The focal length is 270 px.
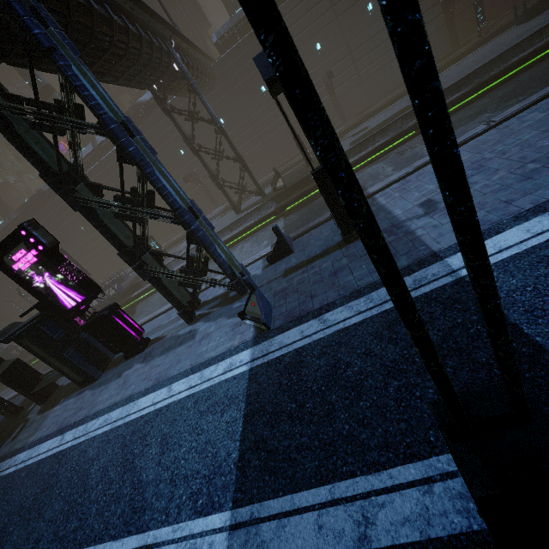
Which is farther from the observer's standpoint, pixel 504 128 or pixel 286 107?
pixel 286 107

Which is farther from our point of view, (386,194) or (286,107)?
(286,107)

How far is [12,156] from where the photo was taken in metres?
57.8

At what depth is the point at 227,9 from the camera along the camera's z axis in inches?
1162

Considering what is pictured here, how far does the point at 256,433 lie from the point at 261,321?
2859 mm

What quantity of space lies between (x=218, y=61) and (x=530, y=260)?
3359 cm

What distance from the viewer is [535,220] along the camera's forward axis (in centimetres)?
538

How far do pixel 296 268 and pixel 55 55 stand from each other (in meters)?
8.52

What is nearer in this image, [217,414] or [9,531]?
[217,414]

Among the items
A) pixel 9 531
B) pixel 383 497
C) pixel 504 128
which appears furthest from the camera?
pixel 504 128

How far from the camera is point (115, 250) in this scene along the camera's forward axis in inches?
1554

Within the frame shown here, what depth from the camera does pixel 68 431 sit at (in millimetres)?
9641

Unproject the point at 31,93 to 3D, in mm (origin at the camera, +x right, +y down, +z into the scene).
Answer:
(-63068, -47050, 71188)

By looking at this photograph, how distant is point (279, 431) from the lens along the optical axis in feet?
16.2

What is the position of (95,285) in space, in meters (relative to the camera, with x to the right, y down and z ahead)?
(-6.63, 0.40, 10.17)

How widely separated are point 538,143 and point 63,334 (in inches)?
664

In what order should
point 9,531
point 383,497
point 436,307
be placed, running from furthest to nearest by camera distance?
point 9,531 > point 436,307 > point 383,497

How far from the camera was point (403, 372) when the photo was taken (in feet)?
14.8

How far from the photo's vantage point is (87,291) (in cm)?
1007

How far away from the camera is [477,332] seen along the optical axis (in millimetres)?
4340

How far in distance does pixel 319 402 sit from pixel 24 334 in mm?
11839

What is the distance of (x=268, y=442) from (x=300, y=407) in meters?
0.82

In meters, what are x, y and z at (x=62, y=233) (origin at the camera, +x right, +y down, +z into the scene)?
(-29.68, -5.70, 38.38)
